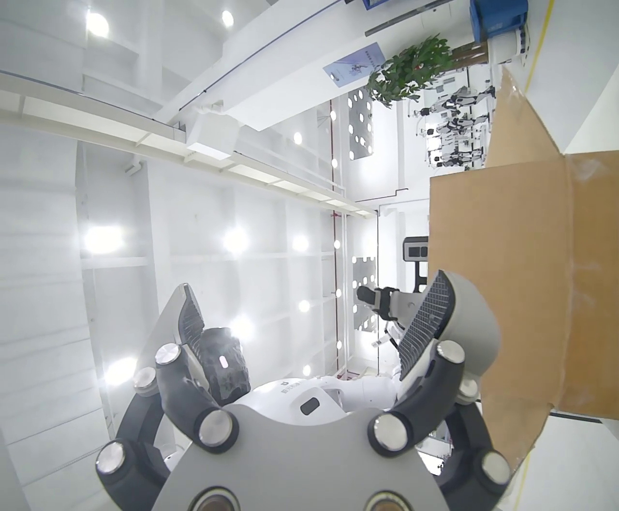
The spot at (x=307, y=94) closer than the spot at (x=397, y=50)? Answer in JSON.
Answer:
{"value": false}
Which object, the spot at (x=289, y=23) or the spot at (x=495, y=44), has more distance to the camera? Answer in JSON.
Answer:
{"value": "spot at (x=289, y=23)"}
From where this photo was taken, how far away is the spot at (x=392, y=25), in m? Answer in JSON.
Answer:
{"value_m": 2.59}
